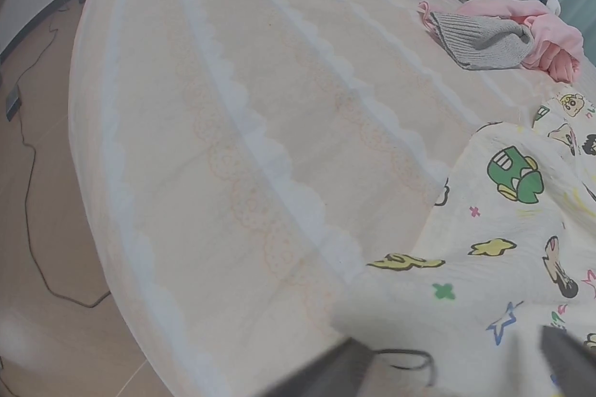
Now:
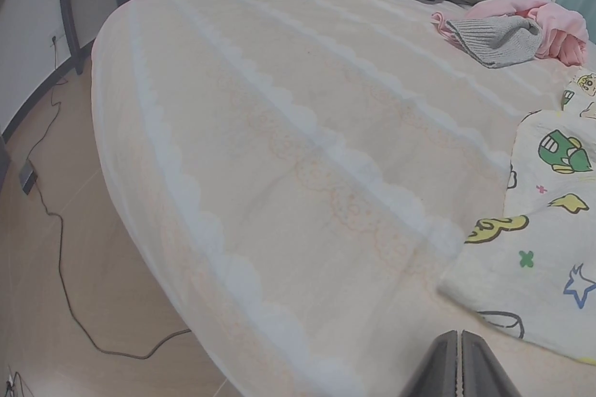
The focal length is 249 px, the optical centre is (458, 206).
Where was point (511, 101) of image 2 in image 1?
[474, 107]
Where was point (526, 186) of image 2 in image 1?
[456, 206]
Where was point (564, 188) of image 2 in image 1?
[501, 214]
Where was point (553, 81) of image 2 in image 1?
[531, 94]
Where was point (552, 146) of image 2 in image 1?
[504, 163]
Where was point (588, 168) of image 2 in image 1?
[535, 195]
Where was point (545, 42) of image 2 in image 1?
[535, 53]
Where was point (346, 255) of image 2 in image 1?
[232, 252]
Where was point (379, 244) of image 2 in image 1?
[268, 246]
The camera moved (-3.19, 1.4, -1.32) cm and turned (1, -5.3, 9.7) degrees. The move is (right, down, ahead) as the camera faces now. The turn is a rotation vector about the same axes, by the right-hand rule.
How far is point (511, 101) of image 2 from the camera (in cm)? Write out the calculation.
In image 1: (474, 107)
Lens distortion: too large to triangulate
Estimated depth ≈ 23.0 cm
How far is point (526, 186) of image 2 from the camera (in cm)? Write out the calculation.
In image 1: (456, 206)
Lens distortion: small
Corrected for the turn = (456, 206) rotated by (-1, 5.3, -9.7) degrees = (479, 209)
Shift in x = 479 - 526 = -47 px
Pixels from centre = 479 - 458 = 21 px
Depth = (focal length · move right - pixels from centre · move ahead) / shift = (249 · (-3.19) - 21 · (-1.32)) / (-47) = (-794.31 - (-27.72)) / (-47) = -766.59 / (-47) = 16.3 cm
